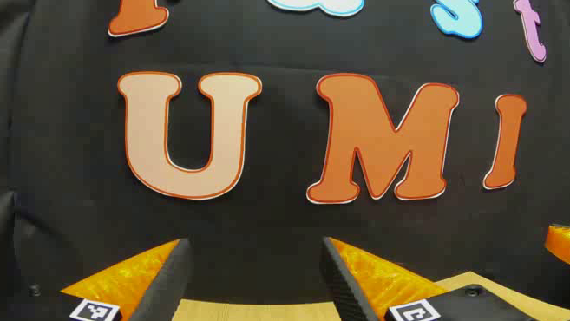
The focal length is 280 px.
the spot at (208, 38) distance to camera (cm) ... 51.4
the spot at (385, 188) z-depth (cm) ... 60.5
nearer the camera, the spot at (128, 226) or the spot at (208, 0) ... spot at (208, 0)
est. distance the spot at (208, 38) to the spot at (392, 146) (cm) ... 47.8
distance from camera to the spot at (404, 238) (cm) ... 64.0
